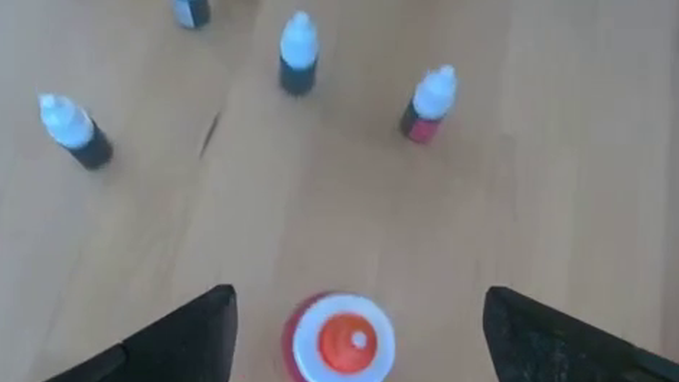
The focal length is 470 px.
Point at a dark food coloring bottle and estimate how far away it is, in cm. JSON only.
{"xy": [434, 95], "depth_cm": 21.2}
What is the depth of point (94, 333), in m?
0.212
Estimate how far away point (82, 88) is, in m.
0.244
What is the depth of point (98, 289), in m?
0.218
